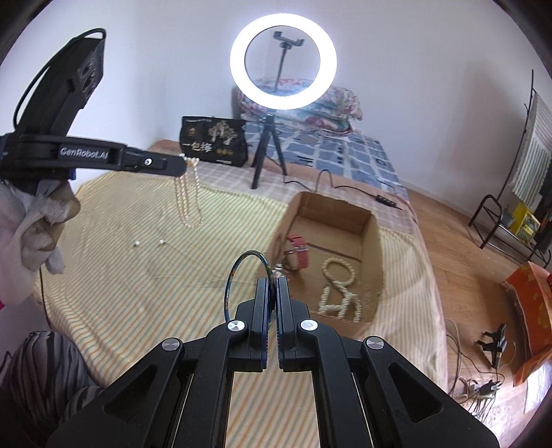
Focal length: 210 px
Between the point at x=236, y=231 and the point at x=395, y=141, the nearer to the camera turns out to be the point at x=236, y=231.
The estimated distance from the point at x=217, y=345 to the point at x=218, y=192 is 0.478 metres.
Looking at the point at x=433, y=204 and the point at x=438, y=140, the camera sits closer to the point at x=438, y=140.
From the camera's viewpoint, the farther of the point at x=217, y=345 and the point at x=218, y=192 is the point at x=218, y=192.
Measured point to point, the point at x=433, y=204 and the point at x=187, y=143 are 1.845 metres apart.
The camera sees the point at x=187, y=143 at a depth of 0.628 metres.
